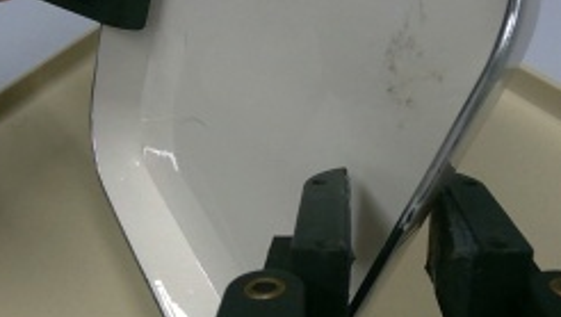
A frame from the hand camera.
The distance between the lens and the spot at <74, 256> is 0.233 m.
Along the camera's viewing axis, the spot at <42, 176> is 0.267 m out.
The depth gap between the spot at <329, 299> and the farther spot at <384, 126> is 0.025 m.
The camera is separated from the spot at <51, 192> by 0.259 m.
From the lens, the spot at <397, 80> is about 0.098 m away.
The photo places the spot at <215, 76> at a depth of 0.169 m.
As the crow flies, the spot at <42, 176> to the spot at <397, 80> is 0.223 m.
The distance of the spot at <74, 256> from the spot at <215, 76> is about 0.119 m.
